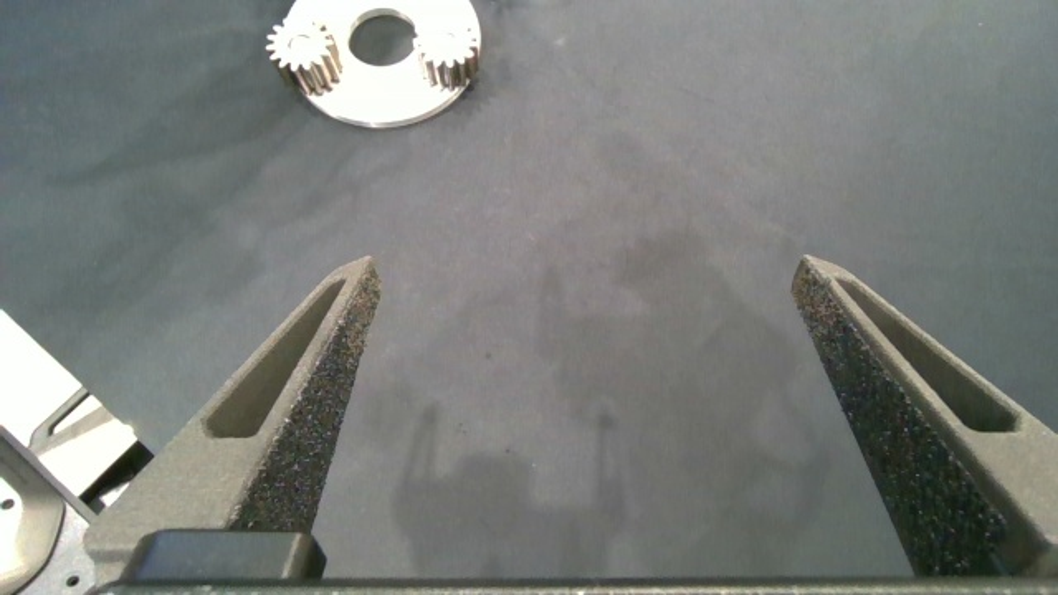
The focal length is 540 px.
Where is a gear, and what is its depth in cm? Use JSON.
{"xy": [303, 48], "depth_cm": 35.3}
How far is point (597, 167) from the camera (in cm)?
37.0
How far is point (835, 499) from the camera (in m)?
0.320
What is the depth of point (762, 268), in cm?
35.7
